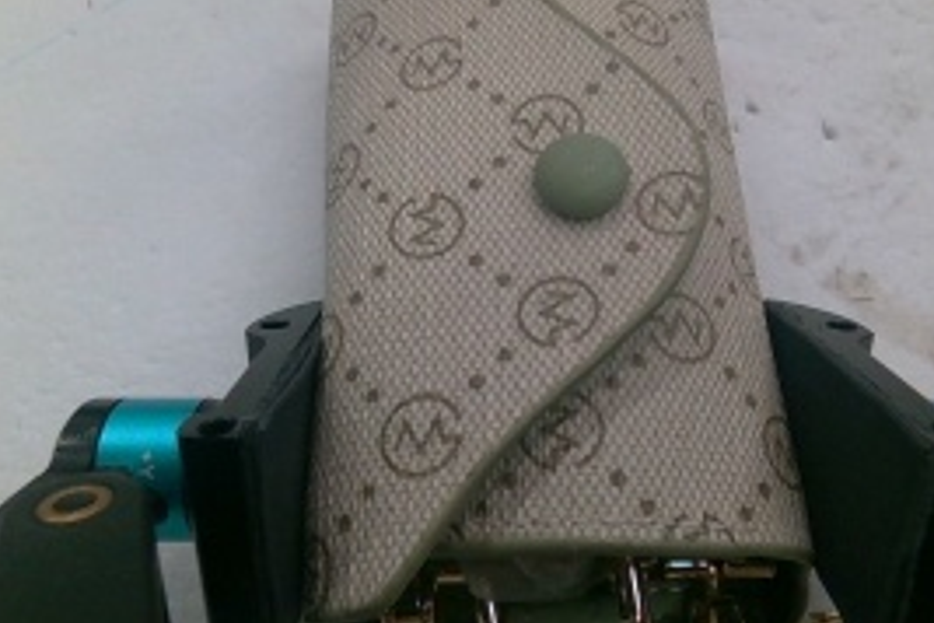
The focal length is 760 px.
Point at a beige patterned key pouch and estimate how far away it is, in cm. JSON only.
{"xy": [550, 428], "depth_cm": 6.9}
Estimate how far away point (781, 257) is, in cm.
12.1
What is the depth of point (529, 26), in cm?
8.7
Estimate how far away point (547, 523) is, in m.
0.067
